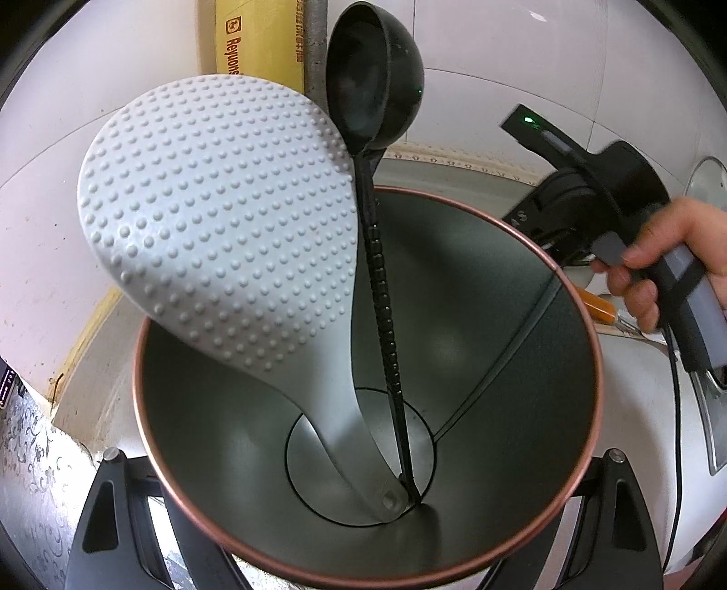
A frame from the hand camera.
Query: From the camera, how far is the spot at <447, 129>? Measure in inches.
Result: 15.1 in
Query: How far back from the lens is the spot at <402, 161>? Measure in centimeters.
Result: 42.7 cm
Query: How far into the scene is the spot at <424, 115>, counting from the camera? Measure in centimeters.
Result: 37.3 cm
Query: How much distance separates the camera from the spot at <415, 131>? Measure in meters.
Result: 0.398 m
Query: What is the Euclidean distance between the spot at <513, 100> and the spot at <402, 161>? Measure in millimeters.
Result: 232 mm
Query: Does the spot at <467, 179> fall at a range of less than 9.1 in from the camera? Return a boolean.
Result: False
